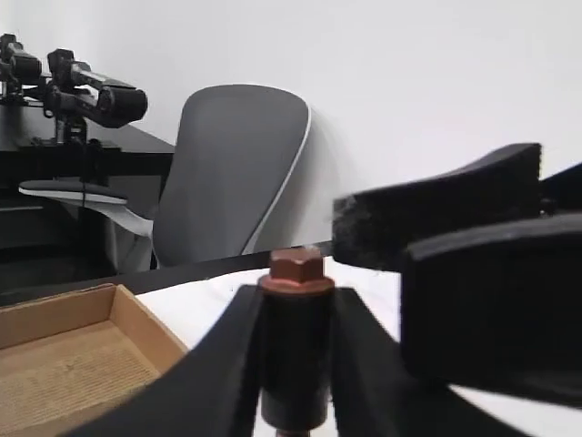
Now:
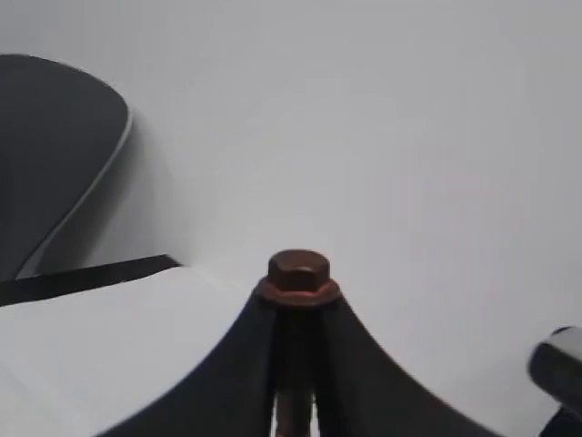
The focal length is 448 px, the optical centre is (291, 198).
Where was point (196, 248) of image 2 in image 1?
hidden
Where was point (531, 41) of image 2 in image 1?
out of view
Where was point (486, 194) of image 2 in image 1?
out of view
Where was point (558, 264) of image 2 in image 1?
out of view
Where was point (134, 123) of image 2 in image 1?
[314, 118]
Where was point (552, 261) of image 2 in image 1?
out of view
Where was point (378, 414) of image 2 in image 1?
on the gripper
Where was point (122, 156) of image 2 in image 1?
[307, 151]
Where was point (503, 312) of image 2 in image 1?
out of view
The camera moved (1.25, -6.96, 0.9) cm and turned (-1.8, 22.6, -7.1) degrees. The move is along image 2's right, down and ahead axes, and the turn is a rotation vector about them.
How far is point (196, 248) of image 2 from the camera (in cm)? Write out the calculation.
Same point in image 1: hidden, so can't triangulate
Depth ≈ 85.5 cm
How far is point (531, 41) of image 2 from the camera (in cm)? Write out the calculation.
Same point in image 1: out of view, so can't triangulate
Depth ≈ 56.2 cm
